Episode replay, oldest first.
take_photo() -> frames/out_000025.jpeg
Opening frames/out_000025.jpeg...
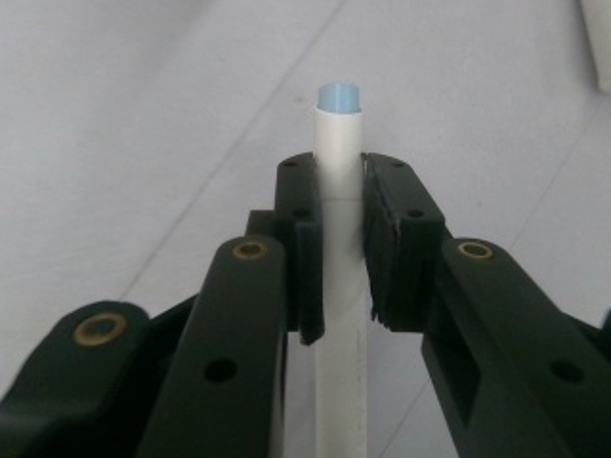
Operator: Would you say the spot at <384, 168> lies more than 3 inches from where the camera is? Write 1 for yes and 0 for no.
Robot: 1
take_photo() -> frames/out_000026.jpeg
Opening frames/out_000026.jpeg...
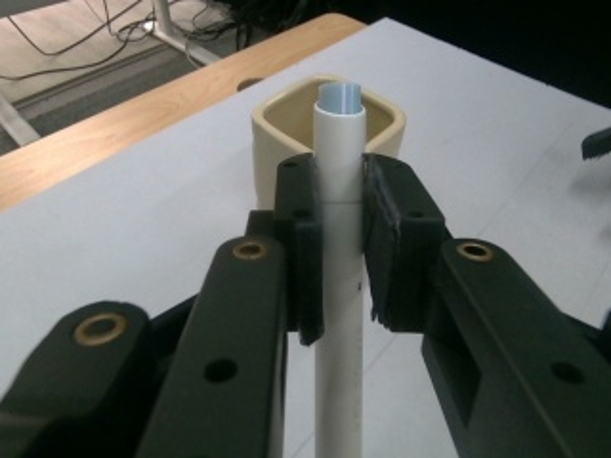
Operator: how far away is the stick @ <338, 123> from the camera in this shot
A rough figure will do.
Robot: 4 inches
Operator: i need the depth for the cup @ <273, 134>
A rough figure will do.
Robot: 10 inches
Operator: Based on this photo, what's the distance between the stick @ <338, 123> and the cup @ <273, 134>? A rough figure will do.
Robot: 6 inches
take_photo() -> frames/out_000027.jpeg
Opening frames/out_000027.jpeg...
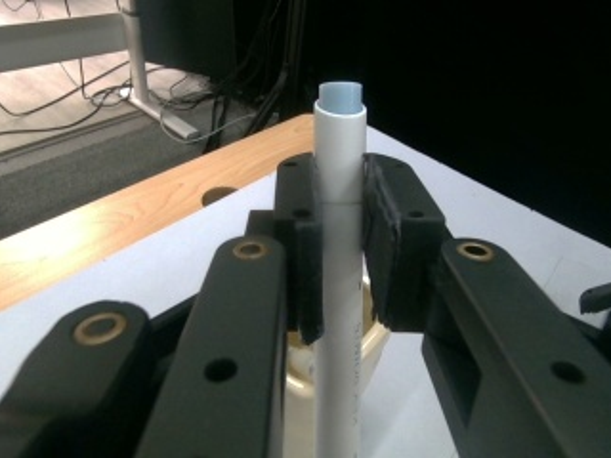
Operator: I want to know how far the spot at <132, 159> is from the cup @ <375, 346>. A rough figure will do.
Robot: 61 inches
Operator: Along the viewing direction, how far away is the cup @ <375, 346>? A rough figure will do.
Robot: 8 inches
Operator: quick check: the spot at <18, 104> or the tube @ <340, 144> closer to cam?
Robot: The tube @ <340, 144>
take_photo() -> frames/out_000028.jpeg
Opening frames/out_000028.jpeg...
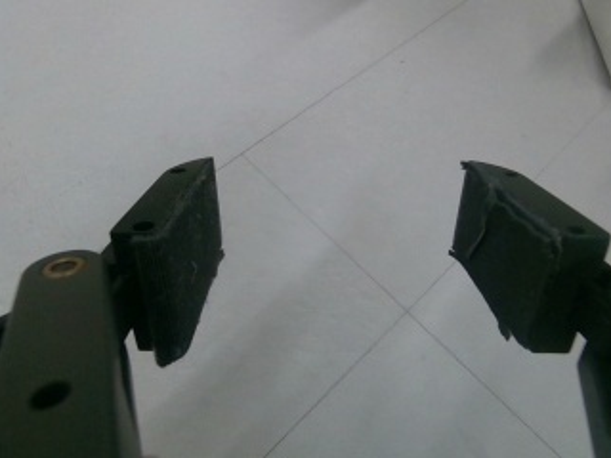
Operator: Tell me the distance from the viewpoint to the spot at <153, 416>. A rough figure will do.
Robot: 5 inches
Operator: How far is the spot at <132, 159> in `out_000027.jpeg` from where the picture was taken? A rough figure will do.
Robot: 61 inches
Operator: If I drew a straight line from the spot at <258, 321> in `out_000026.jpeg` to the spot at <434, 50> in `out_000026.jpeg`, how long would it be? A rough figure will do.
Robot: 23 inches
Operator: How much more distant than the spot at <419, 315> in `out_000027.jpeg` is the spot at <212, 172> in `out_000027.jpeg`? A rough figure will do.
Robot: 16 inches
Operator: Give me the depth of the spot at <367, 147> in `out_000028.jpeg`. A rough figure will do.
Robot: 7 inches
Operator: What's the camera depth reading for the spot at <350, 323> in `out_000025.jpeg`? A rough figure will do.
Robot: 4 inches
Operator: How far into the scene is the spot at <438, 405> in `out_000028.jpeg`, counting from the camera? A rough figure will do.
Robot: 5 inches
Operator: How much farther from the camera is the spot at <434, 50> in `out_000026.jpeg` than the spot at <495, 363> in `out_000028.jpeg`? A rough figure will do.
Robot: 17 inches
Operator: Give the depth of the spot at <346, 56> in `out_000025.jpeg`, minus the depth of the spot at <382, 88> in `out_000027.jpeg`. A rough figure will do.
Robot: -44 inches
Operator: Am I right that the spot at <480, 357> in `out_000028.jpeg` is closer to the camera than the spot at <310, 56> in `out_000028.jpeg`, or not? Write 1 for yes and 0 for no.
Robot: 1
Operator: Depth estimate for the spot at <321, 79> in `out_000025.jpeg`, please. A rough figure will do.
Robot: 5 inches
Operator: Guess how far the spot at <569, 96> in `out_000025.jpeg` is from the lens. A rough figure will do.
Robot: 5 inches
